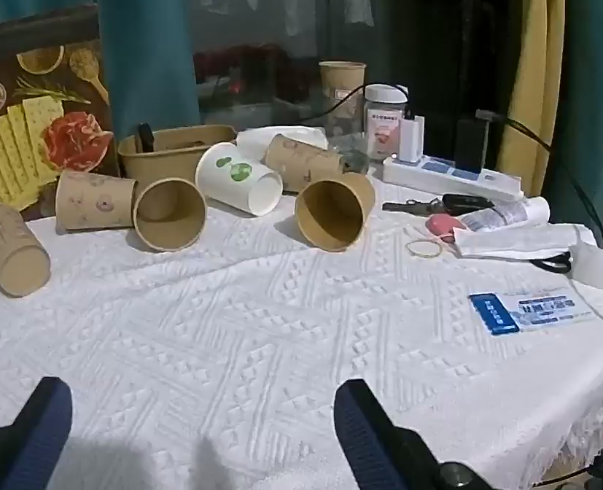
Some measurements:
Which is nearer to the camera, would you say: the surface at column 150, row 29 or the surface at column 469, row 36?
The surface at column 150, row 29
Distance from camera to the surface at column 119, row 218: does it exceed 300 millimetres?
Yes
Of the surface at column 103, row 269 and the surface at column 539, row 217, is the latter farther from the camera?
Yes
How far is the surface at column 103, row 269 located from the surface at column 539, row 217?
Around 484 millimetres
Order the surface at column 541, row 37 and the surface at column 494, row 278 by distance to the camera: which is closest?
The surface at column 494, row 278
